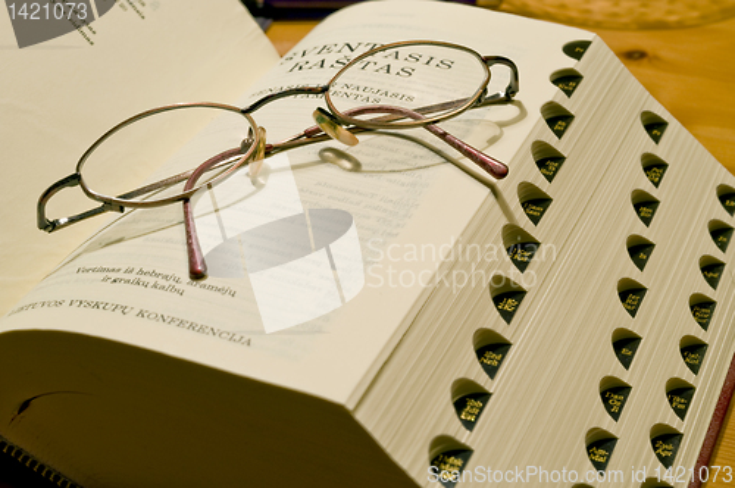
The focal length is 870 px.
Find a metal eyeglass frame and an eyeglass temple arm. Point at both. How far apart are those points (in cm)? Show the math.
Metal eyeglass frame: at (262, 147), depth ≈ 23.1 cm
Eyeglass temple arm: at (446, 137), depth ≈ 22.6 cm
Gap in the image plane ≈ 4.8 cm
Depth gap = 23.1 - 22.6 = 0.5 cm
Straight-line distance = √(gap in the image plane² + depth gap²) = √(4.8² + 0.5²) = 4.8 cm
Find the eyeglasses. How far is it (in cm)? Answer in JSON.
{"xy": [350, 112], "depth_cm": 23.7}
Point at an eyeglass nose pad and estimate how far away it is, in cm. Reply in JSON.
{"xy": [257, 155], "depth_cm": 22.9}
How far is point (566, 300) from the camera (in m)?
0.217
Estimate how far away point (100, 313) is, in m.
0.198
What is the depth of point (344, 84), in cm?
24.9
